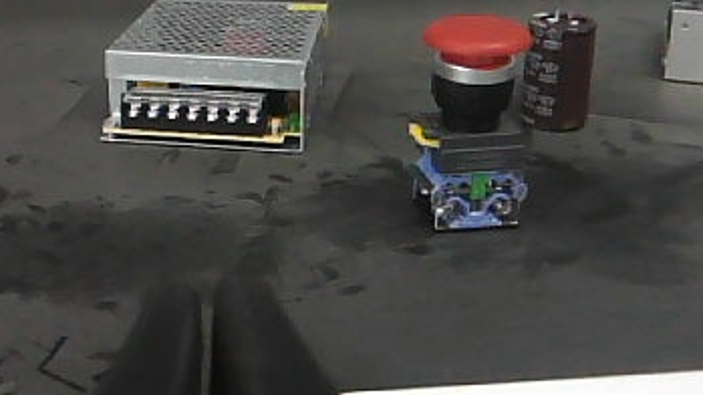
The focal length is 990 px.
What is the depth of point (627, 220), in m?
0.387
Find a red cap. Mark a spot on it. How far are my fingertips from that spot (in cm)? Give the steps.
Where the fingertips would meet: at (209, 345), depth ≈ 12.0 cm
Red cap: at (468, 41), depth ≈ 36.1 cm
Forward = object depth - fingertip depth = 36.1 - 12.0 = 24.1 cm
Right of the fingertips ≈ 9.4 cm
Down from the fingertips ≈ -5.0 cm
Distance = √(forward² + right² + down²) = √(24.1² + 9.4² + (-5.0)²) = 26.3 cm
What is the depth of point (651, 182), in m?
0.420
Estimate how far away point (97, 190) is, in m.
0.424
